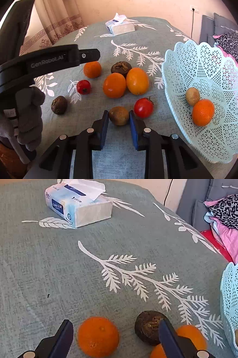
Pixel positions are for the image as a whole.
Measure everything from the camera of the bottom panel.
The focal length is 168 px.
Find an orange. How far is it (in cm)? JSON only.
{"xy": [98, 337], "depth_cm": 13.9}
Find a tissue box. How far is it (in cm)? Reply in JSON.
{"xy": [78, 205], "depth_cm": 26.1}
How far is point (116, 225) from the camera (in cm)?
31.9
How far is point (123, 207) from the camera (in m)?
0.39
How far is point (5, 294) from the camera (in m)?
0.17
